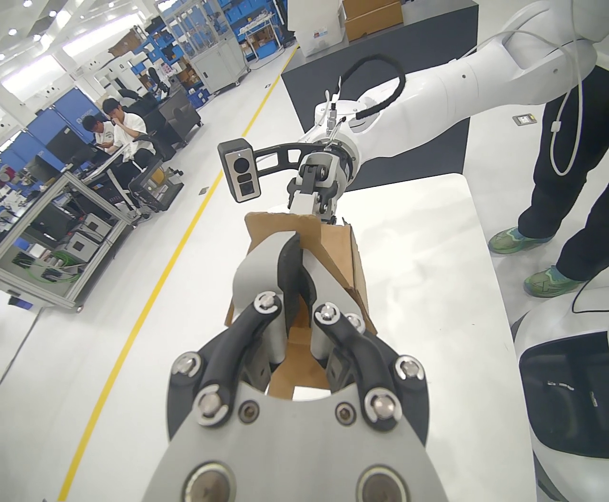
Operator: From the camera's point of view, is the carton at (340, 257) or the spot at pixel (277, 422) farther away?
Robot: The carton at (340, 257).
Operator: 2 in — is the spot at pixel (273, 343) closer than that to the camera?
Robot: No.
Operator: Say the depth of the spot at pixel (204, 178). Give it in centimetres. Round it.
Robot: 280 cm.
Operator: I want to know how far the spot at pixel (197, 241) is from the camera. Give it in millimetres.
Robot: 2083 mm.
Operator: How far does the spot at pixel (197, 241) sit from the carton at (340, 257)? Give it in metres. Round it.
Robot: 2.13 m.
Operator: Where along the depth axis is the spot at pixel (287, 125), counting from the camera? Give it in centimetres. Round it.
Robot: 273 cm.
